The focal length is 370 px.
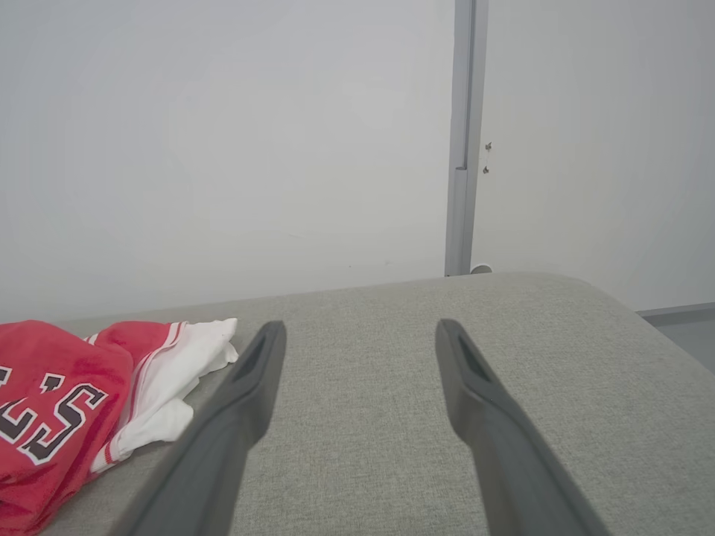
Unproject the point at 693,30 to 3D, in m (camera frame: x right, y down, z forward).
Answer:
(0.543, -0.383, 0.569)

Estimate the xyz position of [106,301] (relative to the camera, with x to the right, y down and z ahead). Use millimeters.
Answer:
(-408, 54, 586)

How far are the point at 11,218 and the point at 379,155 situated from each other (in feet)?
1.808

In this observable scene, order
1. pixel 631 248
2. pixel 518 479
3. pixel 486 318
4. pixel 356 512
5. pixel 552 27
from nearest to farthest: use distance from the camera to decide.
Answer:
1. pixel 518 479
2. pixel 356 512
3. pixel 486 318
4. pixel 552 27
5. pixel 631 248

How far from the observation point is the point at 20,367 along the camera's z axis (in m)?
0.254

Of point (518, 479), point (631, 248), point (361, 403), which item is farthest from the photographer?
point (631, 248)

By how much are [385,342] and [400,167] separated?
1.051ft

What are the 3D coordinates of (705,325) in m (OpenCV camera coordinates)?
(0.822, 0.136, 0.854)

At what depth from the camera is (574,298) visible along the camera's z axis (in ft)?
1.392

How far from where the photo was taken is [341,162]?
56.0 centimetres

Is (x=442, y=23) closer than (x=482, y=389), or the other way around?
(x=482, y=389)

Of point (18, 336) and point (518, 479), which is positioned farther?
point (18, 336)

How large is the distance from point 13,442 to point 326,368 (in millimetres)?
211

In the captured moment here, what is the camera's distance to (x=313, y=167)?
1.823ft

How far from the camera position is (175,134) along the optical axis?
505mm

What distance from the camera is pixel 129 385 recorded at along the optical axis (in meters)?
0.269

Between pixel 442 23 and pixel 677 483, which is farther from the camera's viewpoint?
pixel 442 23

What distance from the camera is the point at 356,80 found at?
0.514 meters

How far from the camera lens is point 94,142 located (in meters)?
0.493

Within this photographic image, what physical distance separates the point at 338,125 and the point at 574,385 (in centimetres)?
43.6

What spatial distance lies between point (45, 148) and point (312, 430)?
1.750ft

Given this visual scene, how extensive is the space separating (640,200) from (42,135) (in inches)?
38.50

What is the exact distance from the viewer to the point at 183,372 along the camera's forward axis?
28.8 cm
